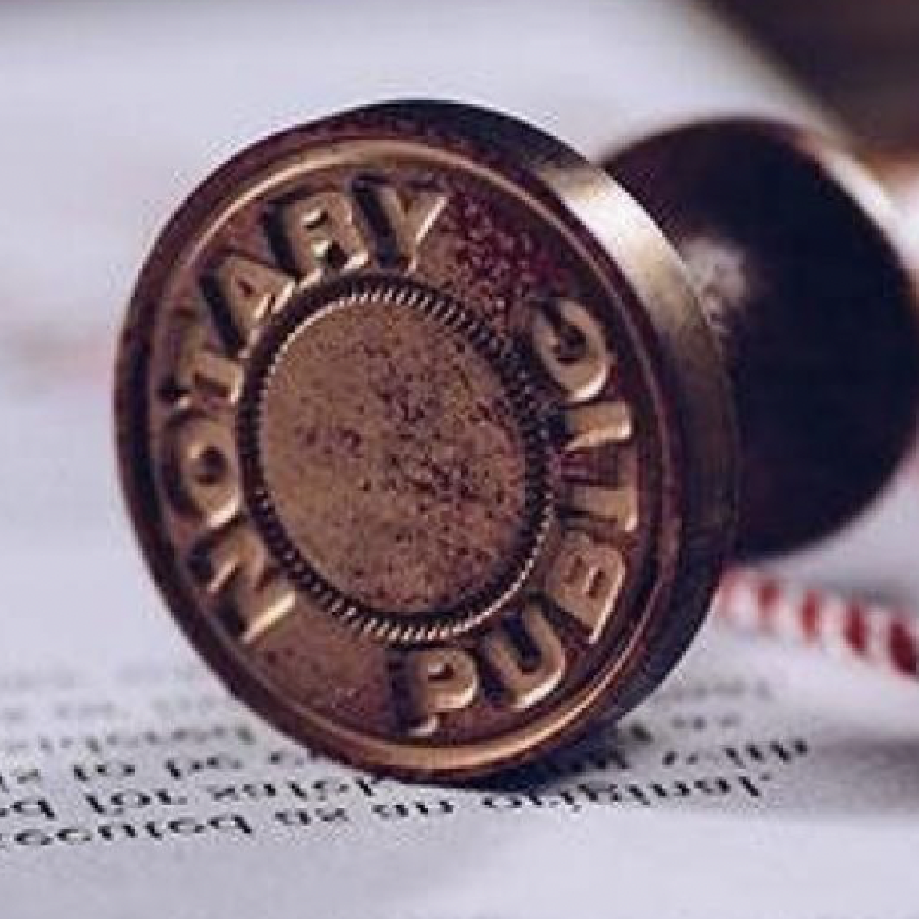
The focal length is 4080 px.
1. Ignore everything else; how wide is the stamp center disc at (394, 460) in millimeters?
about 13mm
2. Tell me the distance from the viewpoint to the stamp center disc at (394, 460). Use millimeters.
about 152mm
